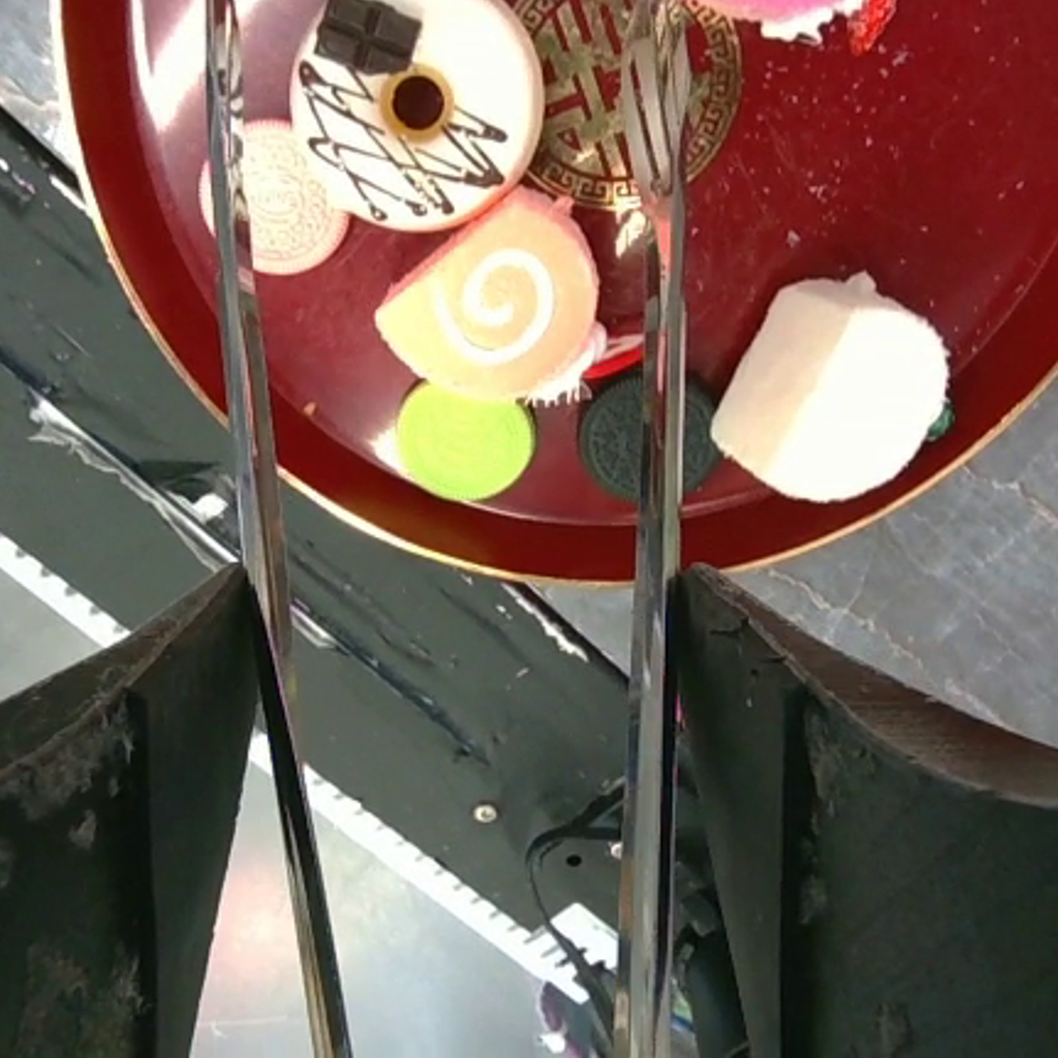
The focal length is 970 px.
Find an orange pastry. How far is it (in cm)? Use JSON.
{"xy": [492, 320], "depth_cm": 26.4}
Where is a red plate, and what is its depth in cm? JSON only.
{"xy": [988, 160], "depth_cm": 27.6}
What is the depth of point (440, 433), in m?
0.308
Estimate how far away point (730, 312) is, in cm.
29.6
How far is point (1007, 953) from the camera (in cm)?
6.1
